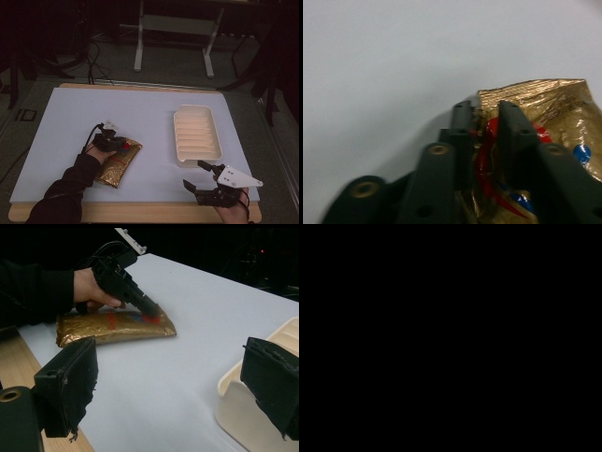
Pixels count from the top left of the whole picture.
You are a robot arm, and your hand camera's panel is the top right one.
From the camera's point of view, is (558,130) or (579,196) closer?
(579,196)

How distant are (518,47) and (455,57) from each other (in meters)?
0.048

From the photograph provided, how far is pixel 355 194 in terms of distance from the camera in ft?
0.188

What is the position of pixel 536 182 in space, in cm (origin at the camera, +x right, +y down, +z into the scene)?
(2.9, 2.4, 6.8)

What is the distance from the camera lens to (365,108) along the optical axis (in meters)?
0.113

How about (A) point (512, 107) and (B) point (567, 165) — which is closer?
(B) point (567, 165)

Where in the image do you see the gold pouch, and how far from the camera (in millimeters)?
(566, 126), 94 millimeters

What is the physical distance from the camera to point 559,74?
0.138 meters

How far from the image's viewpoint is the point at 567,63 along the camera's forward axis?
143mm

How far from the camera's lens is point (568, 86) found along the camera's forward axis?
105 millimetres

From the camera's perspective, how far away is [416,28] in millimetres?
144

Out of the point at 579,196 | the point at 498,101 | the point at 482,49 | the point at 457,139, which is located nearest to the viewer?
the point at 579,196

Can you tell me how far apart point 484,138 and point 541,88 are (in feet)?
0.137

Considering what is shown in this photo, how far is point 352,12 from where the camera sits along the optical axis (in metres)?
0.145

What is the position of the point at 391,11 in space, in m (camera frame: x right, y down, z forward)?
(-0.044, -0.073, 0.149)

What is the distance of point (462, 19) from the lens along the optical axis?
0.502ft

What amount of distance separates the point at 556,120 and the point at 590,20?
0.132 meters

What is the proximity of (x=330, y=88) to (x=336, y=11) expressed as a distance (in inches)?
2.46
